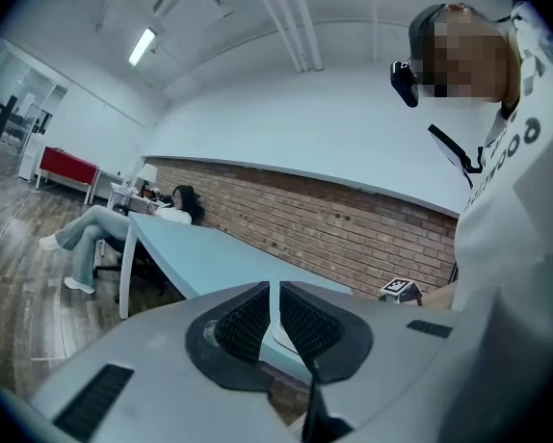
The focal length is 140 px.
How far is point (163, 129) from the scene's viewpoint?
2.319m

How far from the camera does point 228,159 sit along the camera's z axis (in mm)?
1318

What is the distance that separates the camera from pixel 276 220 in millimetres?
1186

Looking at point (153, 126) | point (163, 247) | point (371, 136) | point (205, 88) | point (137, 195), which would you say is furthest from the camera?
point (153, 126)

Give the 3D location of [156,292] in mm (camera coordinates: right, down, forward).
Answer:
(-1120, 692, 1066)

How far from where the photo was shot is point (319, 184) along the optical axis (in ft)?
3.630

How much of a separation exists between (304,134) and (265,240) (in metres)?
0.939

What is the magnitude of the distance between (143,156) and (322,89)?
399.4 centimetres

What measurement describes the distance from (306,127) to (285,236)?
36.53 inches

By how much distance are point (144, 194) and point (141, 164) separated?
2624 millimetres

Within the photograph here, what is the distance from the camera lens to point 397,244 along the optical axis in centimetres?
83.8

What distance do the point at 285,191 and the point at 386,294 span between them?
1028mm

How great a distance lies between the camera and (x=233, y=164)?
53.87 inches

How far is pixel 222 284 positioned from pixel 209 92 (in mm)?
3057

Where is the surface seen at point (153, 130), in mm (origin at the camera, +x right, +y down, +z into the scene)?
(-3202, -2339, 2649)

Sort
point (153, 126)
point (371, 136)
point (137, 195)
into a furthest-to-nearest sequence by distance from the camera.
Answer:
point (153, 126)
point (137, 195)
point (371, 136)

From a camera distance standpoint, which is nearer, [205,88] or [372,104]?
[372,104]

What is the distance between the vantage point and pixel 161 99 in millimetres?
2431

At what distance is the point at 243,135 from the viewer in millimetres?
1315

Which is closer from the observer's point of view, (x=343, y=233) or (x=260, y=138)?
(x=343, y=233)

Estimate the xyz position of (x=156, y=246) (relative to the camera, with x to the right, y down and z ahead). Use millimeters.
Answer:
(-443, 98, 444)

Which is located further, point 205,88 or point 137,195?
point 205,88

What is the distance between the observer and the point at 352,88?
97.7cm
